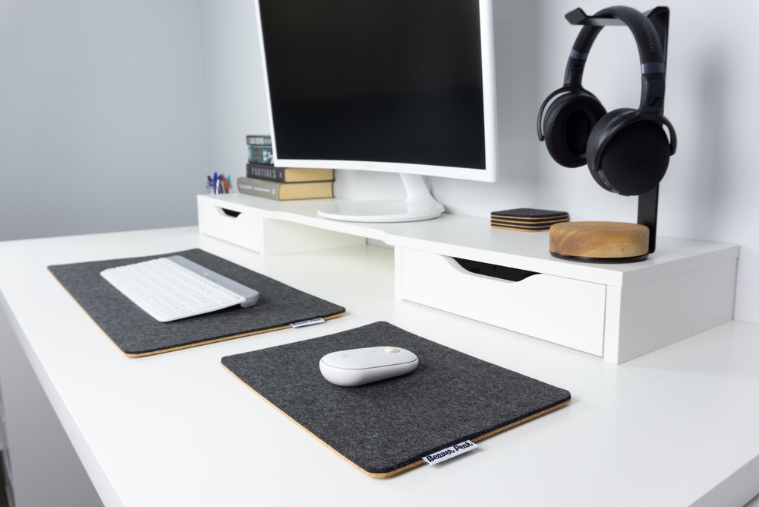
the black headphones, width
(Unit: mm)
about 138 millimetres
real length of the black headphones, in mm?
about 196 millimetres
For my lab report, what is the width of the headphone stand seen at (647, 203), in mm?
about 118 millimetres
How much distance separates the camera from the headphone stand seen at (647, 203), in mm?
about 1022 millimetres
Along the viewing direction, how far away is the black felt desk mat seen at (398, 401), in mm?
about 850 millimetres
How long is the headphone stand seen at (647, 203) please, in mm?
about 275 millimetres
